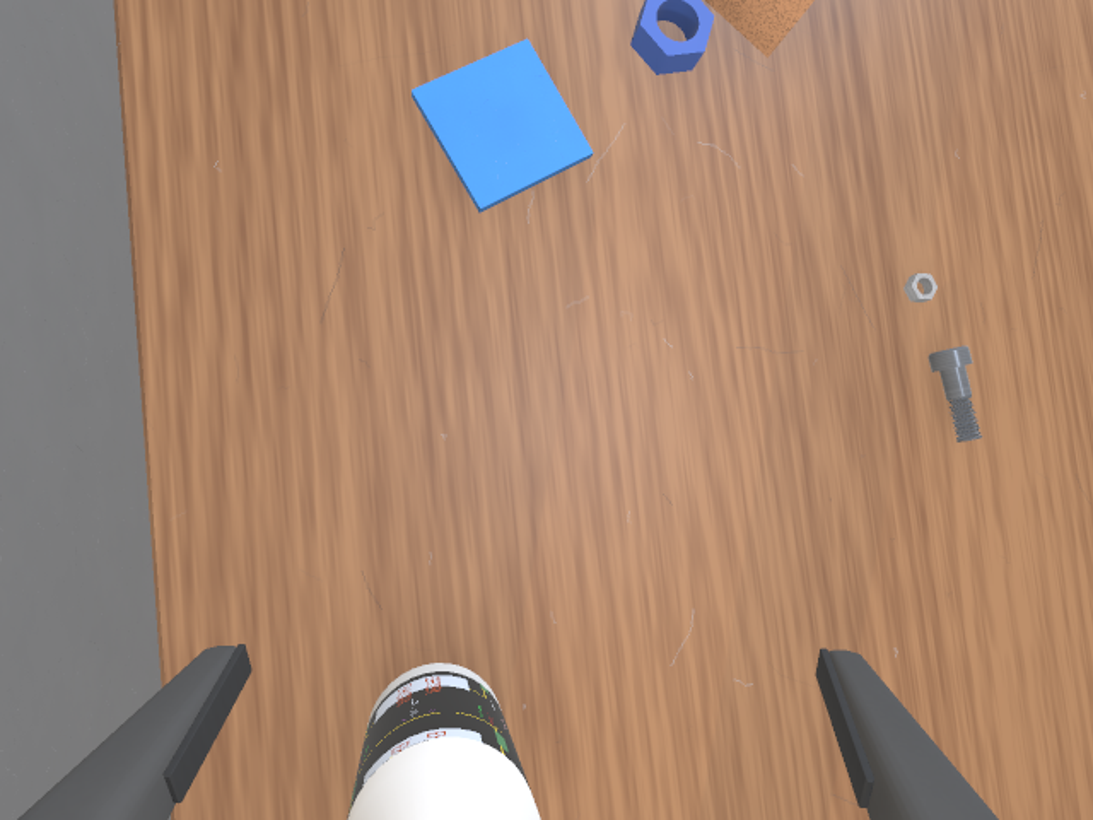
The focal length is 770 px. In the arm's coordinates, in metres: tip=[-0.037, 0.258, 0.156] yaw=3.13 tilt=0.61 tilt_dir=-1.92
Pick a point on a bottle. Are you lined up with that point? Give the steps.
Bottle: at (439, 752)
Where the gripper would land if it went straight down: (463, 552)
Offset right in the image ≈ -0.011 m
Offset up in the image ≈ -0.044 m
Image right, in the arm's axes = (cos(yaw), sin(yaw)) = (cos(3.13), sin(3.13)) = (-1.000, 0.012)
Image up, in the arm's axes = (-sin(yaw), cos(yaw)) = (-0.012, -1.000)
Move = offset right × image right + offset up × image up = -0.011 × (-1.000, 0.012) + (-0.044) × (-0.012, -1.000) = (0.012, 0.044) m
New position = tip + move = (-0.037, 0.258) + (0.012, 0.044) = (-0.025, 0.302) m
Distance to move = √(0.012² + 0.044²) = 0.046 m
Lined up (within 0.02 m)? 0.046 ≥ 0.02, so no
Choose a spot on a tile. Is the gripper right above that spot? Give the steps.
Tile: at (502, 125)
Where the gripper would land if it went straight down: (463, 552)
Offset right in the image ≈ 0.012 m
Offset up in the image ≈ 0.186 m
Image right, in the arm's axes = (cos(yaw), sin(yaw)) = (cos(3.13), sin(3.13)) = (-1.000, 0.012)
Image up, in the arm's axes = (-sin(yaw), cos(yaw)) = (-0.012, -1.000)
Move = offset right × image right + offset up × image up = 0.012 × (-1.000, 0.012) + 0.186 × (-0.012, -1.000) = (-0.014, -0.186) m
New position = tip + move = (-0.037, 0.258) + (-0.014, -0.186) = (-0.051, 0.072) m
Distance to move = √((-0.014)² + (-0.186)²) = 0.187 m
Lined up (within 0.02 m)? 0.187 ≥ 0.02, so no
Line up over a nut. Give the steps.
Nut: at (665, 50)
Where the gripper would land if it went straight down: (463, 552)
Offset right in the image ≈ 0.083 m
Offset up in the image ≈ 0.225 m
Image right, in the arm's axes = (cos(yaw), sin(yaw)) = (cos(3.13), sin(3.13)) = (-1.000, 0.012)
Image up, in the arm's axes = (-sin(yaw), cos(yaw)) = (-0.012, -1.000)
Move = offset right × image right + offset up × image up = 0.083 × (-1.000, 0.012) + 0.225 × (-0.012, -1.000) = (-0.086, -0.224) m
New position = tip + move = (-0.037, 0.258) + (-0.086, -0.224) = (-0.123, 0.034) m
Distance to move = √((-0.086)² + (-0.224)²) = 0.240 m
Lined up already (within 0.02 m)? 0.240 ≥ 0.02, so no
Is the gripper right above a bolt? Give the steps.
Bolt: at (957, 390)
Where the gripper would land if it went straight down: (463, 552)
Offset right in the image ≈ 0.231 m
Offset up in the image ≈ 0.076 m
Image right, in the arm's axes = (cos(yaw), sin(yaw)) = (cos(3.13), sin(3.13)) = (-1.000, 0.012)
Image up, in the arm's axes = (-sin(yaw), cos(yaw)) = (-0.012, -1.000)
Move = offset right × image right + offset up × image up = 0.231 × (-1.000, 0.012) + 0.076 × (-0.012, -1.000) = (-0.232, -0.073) m
New position = tip + move = (-0.037, 0.258) + (-0.232, -0.073) = (-0.269, 0.185) m
Distance to move = √((-0.232)² + (-0.073)²) = 0.243 m
Lined up (within 0.02 m)? 0.243 ≥ 0.02, so no
